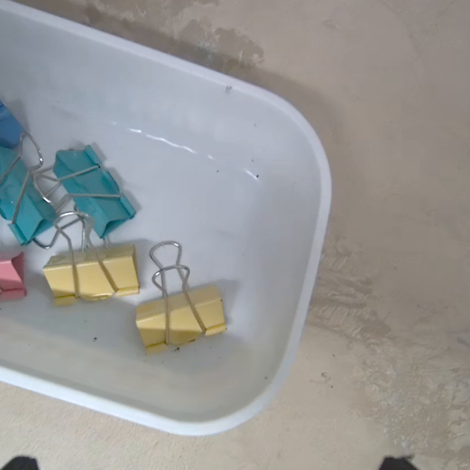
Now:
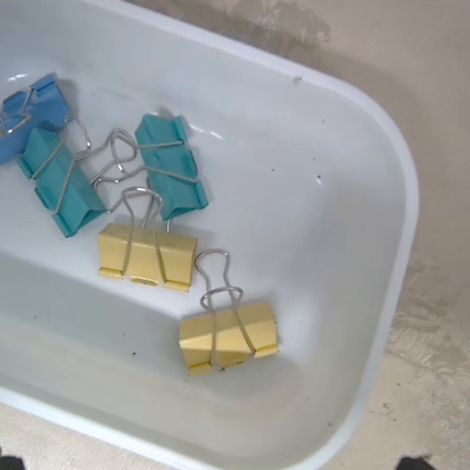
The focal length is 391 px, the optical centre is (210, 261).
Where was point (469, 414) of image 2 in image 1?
[395, 378]
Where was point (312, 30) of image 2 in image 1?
[248, 52]
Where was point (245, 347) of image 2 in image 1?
[196, 326]
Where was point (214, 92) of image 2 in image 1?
[161, 103]
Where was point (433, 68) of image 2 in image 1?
[351, 85]
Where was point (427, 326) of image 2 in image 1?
[356, 303]
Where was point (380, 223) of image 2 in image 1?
[304, 209]
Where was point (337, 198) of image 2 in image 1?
[273, 194]
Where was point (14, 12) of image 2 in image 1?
out of view
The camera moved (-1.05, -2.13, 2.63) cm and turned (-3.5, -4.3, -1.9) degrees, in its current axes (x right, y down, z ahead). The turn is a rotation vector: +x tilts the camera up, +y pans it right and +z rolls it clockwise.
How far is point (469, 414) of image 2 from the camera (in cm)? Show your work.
Same point in image 1: (395, 378)
Lens distortion: small, but non-square pixels can throw off triangulation
Depth ≈ 22.4 cm
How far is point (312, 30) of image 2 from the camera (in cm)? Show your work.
Same point in image 1: (248, 52)
Lens distortion: small, but non-square pixels can throw off triangulation
Depth ≈ 24.3 cm
